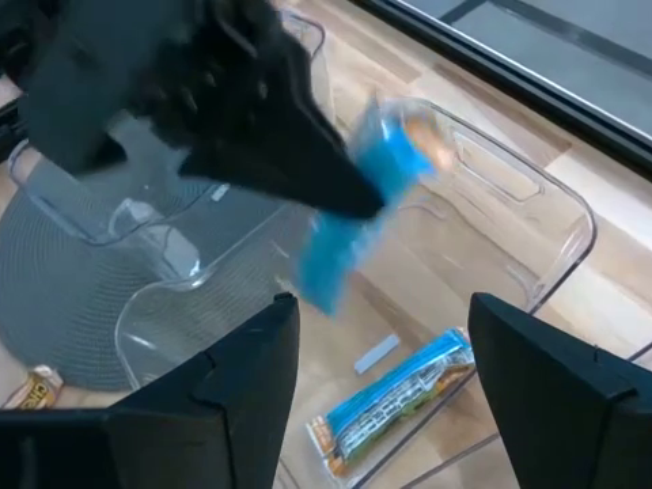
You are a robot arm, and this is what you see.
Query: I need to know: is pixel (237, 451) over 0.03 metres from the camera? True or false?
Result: true
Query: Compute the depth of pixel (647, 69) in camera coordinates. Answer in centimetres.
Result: 154.8 centimetres or so.
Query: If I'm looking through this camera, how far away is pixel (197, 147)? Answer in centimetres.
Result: 17.0 centimetres.
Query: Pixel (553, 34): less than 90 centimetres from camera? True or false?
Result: false
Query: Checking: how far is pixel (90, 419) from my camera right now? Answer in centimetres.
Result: 3.6 centimetres from the camera.
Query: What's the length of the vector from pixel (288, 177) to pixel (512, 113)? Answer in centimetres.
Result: About 32.7 centimetres apart.
